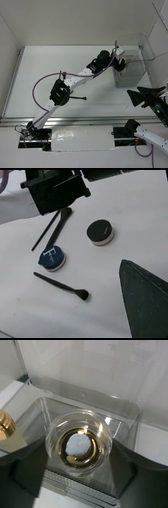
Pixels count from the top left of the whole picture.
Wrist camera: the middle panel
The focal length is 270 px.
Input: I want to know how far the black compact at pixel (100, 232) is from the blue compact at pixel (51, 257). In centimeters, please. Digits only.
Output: 13.3
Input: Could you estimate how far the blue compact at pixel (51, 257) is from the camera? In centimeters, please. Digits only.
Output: 67.1
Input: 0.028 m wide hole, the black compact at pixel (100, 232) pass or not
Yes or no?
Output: no
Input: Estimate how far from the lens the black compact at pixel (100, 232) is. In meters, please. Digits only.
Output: 0.648
